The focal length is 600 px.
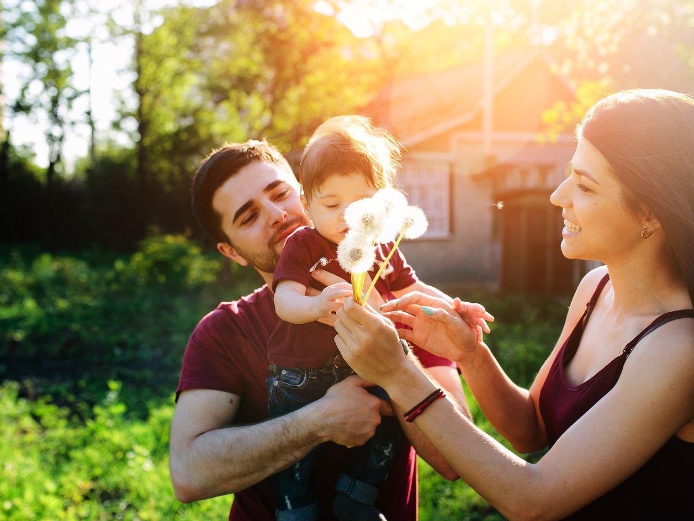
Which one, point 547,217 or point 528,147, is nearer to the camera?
point 547,217

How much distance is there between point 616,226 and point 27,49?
95.5 ft

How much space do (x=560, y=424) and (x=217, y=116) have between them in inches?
1031

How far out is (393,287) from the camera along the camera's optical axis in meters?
2.59

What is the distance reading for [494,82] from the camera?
1665 cm

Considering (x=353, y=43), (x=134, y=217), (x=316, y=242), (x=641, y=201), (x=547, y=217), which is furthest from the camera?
(x=134, y=217)

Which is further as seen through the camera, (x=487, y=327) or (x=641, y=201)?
(x=487, y=327)

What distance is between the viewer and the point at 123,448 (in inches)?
224

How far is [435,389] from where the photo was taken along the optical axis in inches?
76.5

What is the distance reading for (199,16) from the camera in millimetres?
23803

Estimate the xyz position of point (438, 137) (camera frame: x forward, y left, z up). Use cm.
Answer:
(1528, -231, 310)

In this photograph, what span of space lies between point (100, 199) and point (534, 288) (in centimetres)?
1964

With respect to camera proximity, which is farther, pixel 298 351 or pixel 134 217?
pixel 134 217

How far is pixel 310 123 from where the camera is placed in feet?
62.4

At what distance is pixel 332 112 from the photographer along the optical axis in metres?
18.6

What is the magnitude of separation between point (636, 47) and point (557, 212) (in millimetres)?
3321

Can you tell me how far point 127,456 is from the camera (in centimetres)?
551

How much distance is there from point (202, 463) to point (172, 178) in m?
24.2

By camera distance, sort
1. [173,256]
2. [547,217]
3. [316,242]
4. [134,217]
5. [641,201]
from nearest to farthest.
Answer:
[641,201], [316,242], [547,217], [173,256], [134,217]

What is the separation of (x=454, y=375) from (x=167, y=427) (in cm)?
442

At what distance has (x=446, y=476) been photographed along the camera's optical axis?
2316mm

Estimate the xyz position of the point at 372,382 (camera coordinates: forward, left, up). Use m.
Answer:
(2.02, -0.09, -0.41)

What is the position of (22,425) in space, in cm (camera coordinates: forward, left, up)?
(645, 349, -177)
